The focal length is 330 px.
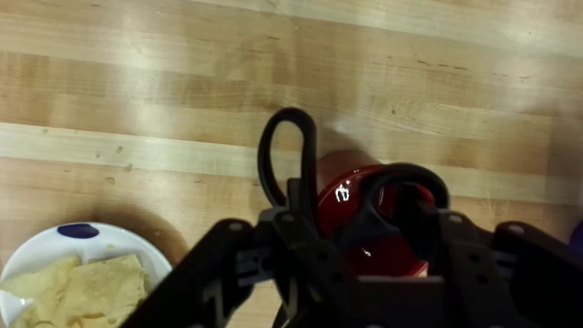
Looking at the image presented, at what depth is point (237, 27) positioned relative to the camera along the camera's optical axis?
253 millimetres

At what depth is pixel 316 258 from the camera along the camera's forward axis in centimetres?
9.3

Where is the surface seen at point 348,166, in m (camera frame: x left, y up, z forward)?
(-0.038, -0.002, 0.222)

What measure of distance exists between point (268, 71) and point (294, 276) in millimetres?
196

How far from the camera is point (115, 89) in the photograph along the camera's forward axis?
10.03 inches

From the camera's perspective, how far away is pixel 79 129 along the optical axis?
0.26 metres

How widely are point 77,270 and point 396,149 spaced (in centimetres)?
27.5

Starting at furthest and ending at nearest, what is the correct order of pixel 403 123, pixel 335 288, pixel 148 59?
pixel 403 123 > pixel 148 59 > pixel 335 288

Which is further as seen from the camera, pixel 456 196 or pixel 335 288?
pixel 456 196

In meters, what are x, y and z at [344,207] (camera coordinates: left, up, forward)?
(-0.032, -0.027, 0.202)

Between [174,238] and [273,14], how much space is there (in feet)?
0.66

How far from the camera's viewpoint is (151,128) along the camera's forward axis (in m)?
0.26

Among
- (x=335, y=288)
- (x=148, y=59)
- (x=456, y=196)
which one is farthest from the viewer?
(x=456, y=196)

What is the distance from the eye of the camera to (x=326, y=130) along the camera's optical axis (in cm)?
27.8

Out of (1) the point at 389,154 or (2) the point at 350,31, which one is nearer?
(2) the point at 350,31

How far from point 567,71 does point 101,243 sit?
16.46 inches

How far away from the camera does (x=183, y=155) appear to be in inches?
10.70

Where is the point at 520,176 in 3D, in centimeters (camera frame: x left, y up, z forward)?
(-21.0, -1.2, 30.8)

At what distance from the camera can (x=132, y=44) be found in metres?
0.25

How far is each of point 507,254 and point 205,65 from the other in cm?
22.7

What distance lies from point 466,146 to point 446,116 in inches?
1.34

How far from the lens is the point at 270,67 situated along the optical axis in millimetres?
262

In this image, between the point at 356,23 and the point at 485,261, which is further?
the point at 356,23
